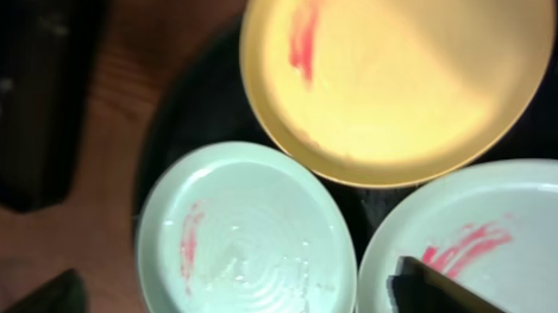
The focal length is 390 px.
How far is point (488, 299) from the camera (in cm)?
22.9
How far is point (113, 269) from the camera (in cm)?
38.6
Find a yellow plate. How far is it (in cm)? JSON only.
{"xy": [400, 48], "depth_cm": 25.0}
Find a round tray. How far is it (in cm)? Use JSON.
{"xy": [180, 119], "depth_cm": 34.7}
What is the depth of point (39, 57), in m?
0.46
